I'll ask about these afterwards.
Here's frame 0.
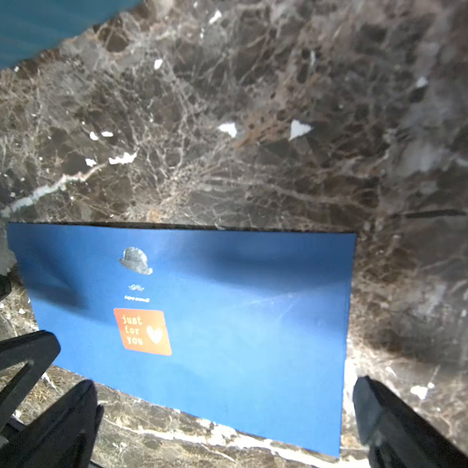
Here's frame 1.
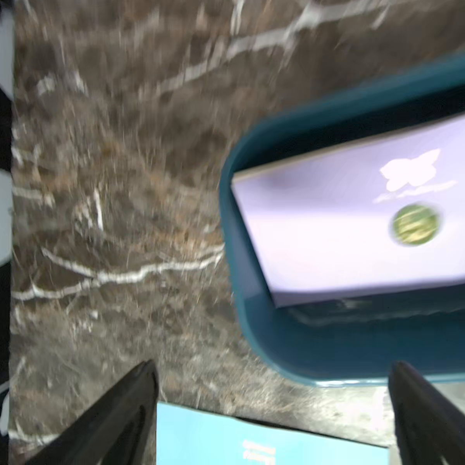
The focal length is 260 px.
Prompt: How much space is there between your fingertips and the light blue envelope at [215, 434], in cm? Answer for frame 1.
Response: 21.4 centimeters in a straight line.

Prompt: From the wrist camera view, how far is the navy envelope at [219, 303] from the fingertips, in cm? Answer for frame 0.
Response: Looks like 4.4 centimeters.

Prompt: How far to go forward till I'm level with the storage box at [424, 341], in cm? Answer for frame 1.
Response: Roughly 6.4 centimeters.

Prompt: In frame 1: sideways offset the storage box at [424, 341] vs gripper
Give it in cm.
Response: Just about 10.9 centimeters right.

